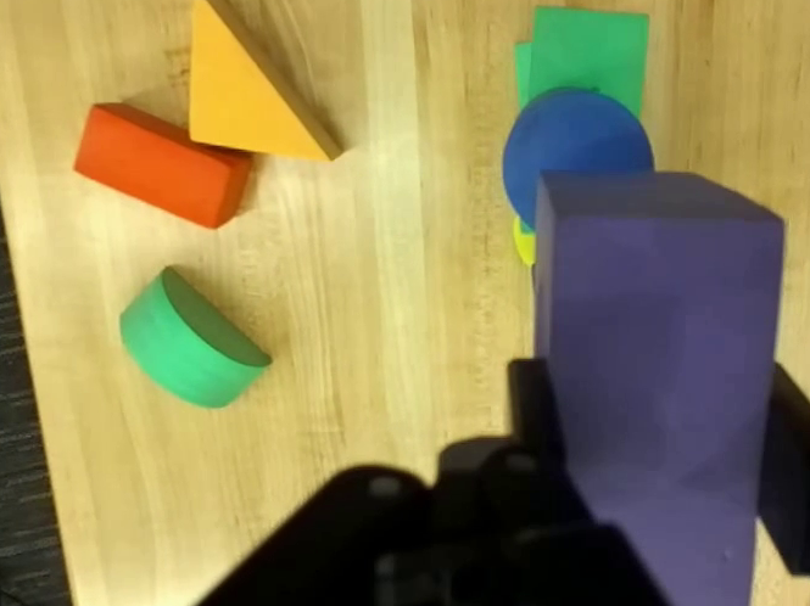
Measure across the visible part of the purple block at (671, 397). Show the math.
Physical size ≈ 3.8 cm
Edge pixels: (554, 391), (767, 403)
Apparent size = √((767 − 554)² + (403 − 391)²) = 213 px
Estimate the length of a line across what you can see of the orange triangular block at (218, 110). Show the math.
Physical size ≈ 5.1 cm
Edge pixels: (190, 133), (271, 71)
Apparent size = √((271 − 190)² + (133 − 71)²) = 102 px
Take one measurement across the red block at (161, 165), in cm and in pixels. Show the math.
Physical size ≈ 4.2 cm
Edge pixels: (147, 202), (177, 127)
Apparent size = √((177 − 147)² + (202 − 127)²) = 81 px
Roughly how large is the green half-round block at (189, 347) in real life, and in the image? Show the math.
Physical size ≈ 7.5 cm
Edge pixels: (136, 299), (239, 394)
Apparent size = √((239 − 136)² + (394 − 299)²) = 140 px
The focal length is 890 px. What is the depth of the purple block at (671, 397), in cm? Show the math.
Distance = focal length × physical size / apparent size = 890 × 3.8 / 213 = 15.9 cm
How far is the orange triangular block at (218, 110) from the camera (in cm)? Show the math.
Distance = focal length × physical size / apparent size = 890 × 5.1 / 102 = 44.5 cm
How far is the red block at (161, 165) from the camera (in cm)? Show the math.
Distance = focal length × physical size / apparent size = 890 × 4.2 / 81 = 46.1 cm
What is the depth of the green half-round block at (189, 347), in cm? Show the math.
Distance = focal length × physical size / apparent size = 890 × 7.5 / 140 = 47.7 cm
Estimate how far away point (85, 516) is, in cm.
55.0
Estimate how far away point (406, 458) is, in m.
0.538
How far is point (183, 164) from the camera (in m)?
0.450
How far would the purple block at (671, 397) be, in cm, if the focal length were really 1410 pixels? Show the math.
Distance = focal length × physical size / apparent size = 1410 × 3.8 / 213 = 25.2 cm
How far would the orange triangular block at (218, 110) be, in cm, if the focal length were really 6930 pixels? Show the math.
Distance = focal length × physical size / apparent size = 6930 × 5.1 / 102 = 346.5 cm
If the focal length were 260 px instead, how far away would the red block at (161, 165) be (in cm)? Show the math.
Distance = focal length × physical size / apparent size = 260 × 4.2 / 81 = 13.5 cm
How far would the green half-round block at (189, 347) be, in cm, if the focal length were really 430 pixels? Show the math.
Distance = focal length × physical size / apparent size = 430 × 7.5 / 140 = 23.0 cm
